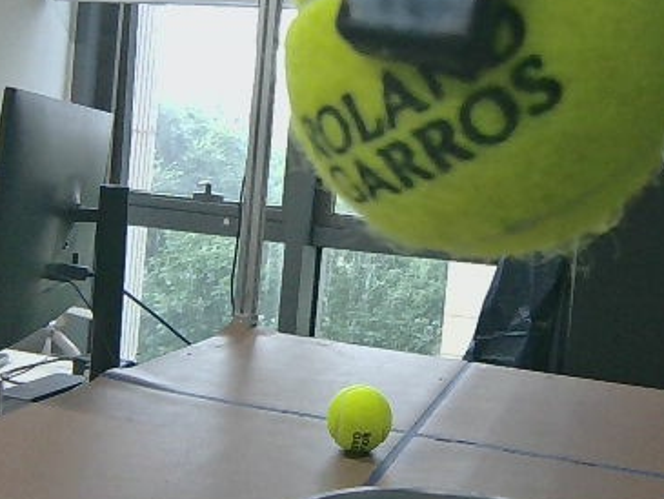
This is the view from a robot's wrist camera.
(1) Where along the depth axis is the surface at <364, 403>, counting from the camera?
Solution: 87.4cm
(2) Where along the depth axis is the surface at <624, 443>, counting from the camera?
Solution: 98.0cm
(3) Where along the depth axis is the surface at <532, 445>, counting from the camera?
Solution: 95.0cm
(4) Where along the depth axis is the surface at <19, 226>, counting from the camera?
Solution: 107.2cm
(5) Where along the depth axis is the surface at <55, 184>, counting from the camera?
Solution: 118.7cm
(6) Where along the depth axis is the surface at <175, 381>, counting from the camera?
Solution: 111.2cm
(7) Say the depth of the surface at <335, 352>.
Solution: 133.8cm
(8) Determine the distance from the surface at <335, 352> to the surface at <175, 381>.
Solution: 30.5cm
